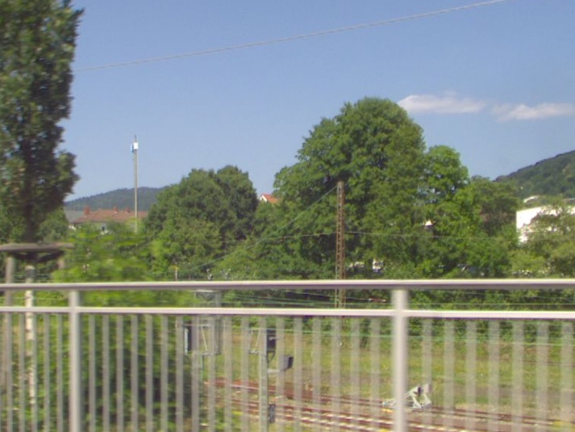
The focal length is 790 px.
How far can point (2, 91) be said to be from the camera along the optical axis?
7.30 m

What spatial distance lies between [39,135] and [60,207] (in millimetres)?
711

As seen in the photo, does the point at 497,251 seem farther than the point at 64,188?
Yes

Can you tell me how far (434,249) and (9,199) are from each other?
76421mm

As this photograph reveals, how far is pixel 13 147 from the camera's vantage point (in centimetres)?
745

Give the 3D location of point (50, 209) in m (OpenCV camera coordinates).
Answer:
(-2.41, -0.07, 7.86)

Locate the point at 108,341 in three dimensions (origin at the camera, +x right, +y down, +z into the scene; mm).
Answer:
(-1613, 1085, 6917)

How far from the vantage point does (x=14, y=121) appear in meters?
7.48

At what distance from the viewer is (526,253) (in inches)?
3145

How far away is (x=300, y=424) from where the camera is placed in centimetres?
4130

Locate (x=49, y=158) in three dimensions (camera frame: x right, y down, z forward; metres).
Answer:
(-2.34, -0.54, 7.65)

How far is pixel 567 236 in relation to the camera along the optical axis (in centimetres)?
7600

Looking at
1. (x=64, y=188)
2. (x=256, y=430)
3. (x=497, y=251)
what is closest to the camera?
(x=64, y=188)

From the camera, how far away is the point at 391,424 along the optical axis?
4190 cm

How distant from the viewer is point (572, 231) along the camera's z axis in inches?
3027

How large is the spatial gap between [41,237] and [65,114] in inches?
48.9

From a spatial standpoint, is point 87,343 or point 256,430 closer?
point 87,343

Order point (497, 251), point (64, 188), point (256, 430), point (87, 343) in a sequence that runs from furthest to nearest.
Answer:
1. point (497, 251)
2. point (256, 430)
3. point (64, 188)
4. point (87, 343)

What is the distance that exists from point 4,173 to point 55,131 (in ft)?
2.18

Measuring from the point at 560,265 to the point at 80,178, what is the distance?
71.9m

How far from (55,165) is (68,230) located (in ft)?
2.78

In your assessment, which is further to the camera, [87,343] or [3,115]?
[3,115]

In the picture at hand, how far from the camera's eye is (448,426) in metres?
41.6
